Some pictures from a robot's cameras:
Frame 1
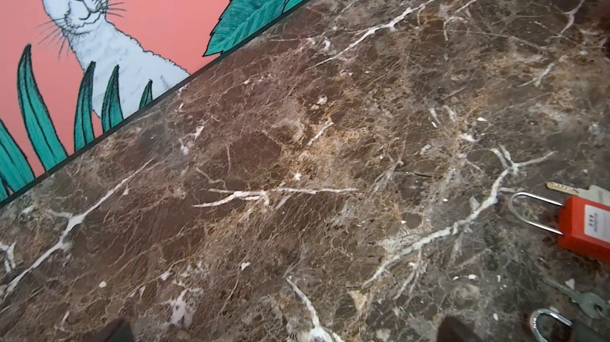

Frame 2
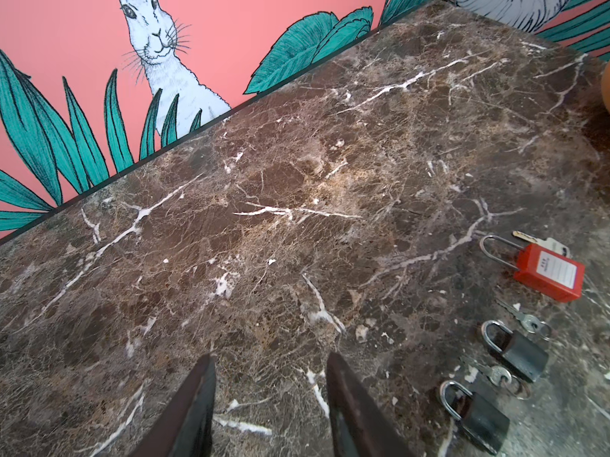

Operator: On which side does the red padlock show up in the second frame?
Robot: right
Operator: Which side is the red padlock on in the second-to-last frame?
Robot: right
